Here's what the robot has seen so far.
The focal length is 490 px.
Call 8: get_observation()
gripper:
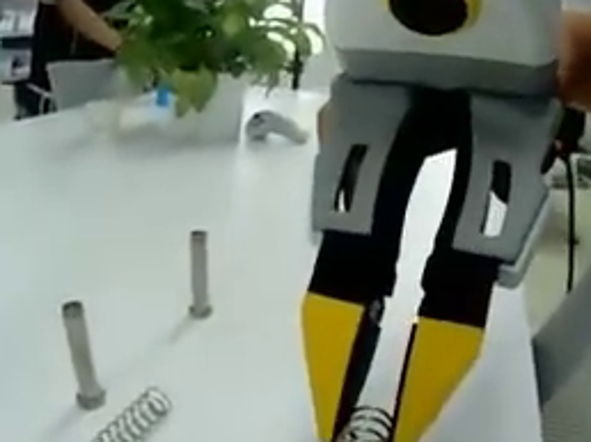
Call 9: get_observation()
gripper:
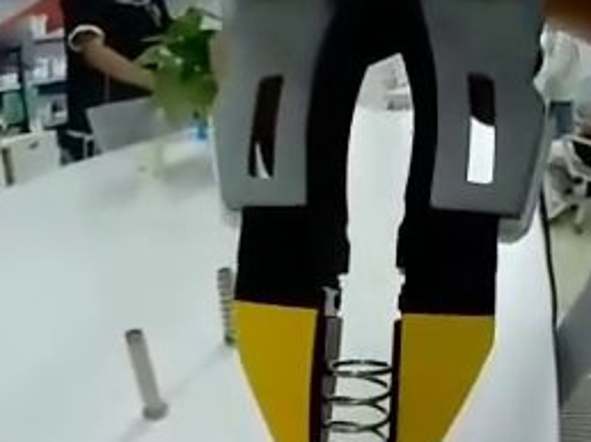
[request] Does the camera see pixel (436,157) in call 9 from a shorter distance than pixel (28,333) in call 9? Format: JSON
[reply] {"value": true}
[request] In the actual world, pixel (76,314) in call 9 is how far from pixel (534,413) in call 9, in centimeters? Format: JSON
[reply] {"value_cm": 38.6}
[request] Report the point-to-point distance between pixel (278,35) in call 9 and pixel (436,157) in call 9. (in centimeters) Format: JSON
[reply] {"value_cm": 5.0}
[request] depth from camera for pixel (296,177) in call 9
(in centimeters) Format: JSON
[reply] {"value_cm": 11.1}
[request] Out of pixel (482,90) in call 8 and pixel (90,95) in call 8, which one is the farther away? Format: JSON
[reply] {"value": "pixel (90,95) in call 8"}
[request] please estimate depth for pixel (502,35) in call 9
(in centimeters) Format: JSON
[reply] {"value_cm": 10.4}
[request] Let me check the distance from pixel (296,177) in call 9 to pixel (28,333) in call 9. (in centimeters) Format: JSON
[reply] {"value_cm": 38.2}
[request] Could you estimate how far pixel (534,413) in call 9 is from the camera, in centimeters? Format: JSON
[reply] {"value_cm": 24.4}
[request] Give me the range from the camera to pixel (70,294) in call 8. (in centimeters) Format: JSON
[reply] {"value_cm": 33.6}
